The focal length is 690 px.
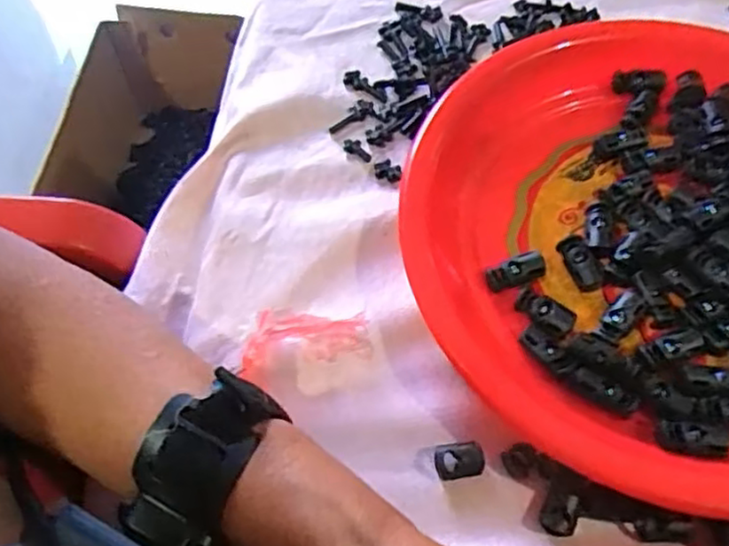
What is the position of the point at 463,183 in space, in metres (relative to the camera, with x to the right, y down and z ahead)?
(0.049, -0.044, 0.339)

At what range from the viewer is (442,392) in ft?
1.01

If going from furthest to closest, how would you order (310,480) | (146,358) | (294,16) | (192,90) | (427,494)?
(192,90)
(294,16)
(427,494)
(146,358)
(310,480)

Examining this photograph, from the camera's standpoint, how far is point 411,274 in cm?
30.7

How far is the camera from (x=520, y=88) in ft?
1.22

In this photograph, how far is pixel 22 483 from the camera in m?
0.28

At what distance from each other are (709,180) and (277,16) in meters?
0.26

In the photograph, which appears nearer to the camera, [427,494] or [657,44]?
[427,494]

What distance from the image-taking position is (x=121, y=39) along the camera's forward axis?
93.3 cm

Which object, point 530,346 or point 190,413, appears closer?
point 190,413

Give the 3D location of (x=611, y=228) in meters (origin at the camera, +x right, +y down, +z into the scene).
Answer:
(0.119, -0.022, 0.330)

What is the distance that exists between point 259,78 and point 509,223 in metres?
0.17

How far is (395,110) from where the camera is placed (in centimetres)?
37.7

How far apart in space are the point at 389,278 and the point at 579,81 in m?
0.16

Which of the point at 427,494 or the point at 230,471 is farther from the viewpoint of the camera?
the point at 427,494

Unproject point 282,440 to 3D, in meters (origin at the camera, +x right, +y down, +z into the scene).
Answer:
(-0.028, 0.058, 0.237)

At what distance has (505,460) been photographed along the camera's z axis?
29.0cm

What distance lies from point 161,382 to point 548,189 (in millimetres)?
212

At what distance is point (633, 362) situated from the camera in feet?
0.98

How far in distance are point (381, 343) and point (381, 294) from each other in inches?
0.99

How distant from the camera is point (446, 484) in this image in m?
0.29

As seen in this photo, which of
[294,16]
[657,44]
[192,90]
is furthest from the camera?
[192,90]

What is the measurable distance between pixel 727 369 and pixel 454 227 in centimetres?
13.3
